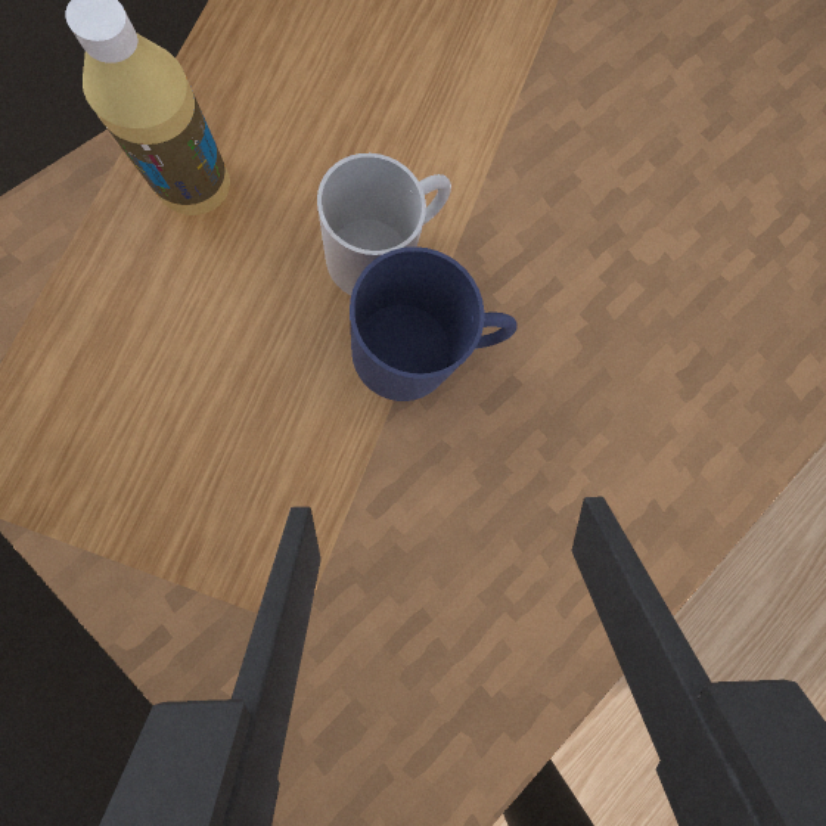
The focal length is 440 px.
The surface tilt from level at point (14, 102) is 90°.
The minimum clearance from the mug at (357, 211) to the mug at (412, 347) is 0.3 inches.
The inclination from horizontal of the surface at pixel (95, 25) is 0°.
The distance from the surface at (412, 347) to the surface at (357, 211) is 4.9 inches.
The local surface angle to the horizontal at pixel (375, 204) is 90°.
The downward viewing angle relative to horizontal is 80°.
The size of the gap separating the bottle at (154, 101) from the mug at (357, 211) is 3.7 inches.
